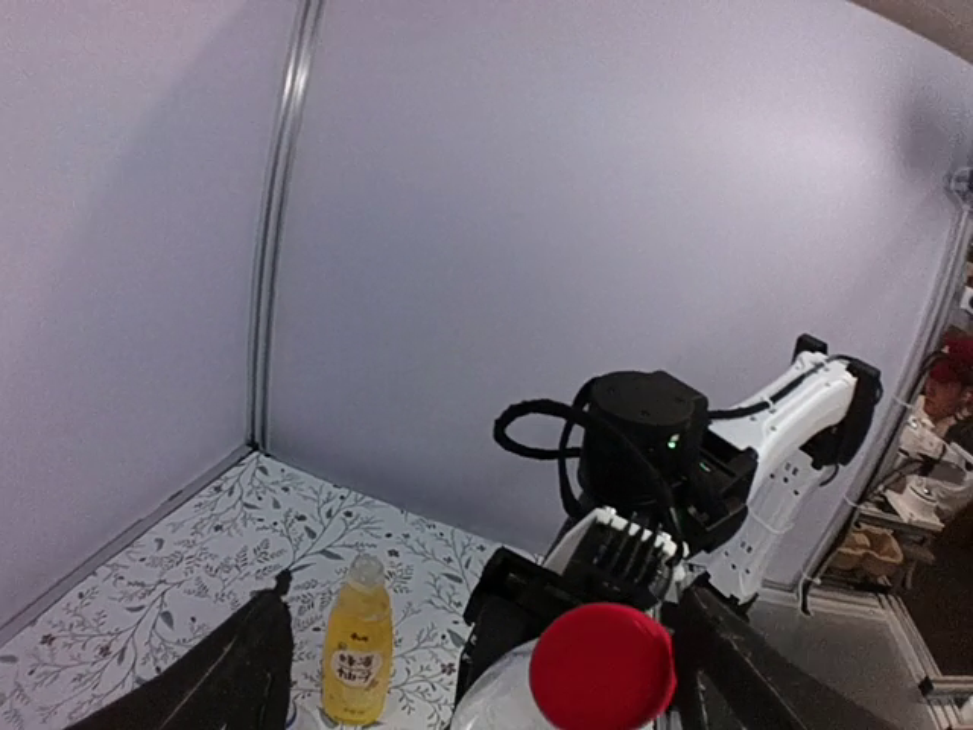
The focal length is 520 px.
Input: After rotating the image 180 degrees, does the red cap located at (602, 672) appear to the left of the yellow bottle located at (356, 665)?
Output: yes
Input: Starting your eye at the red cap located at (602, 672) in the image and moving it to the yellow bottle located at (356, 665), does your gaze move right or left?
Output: left
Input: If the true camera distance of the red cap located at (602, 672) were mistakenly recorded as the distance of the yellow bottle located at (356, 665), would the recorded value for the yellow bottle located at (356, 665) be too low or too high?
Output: too low
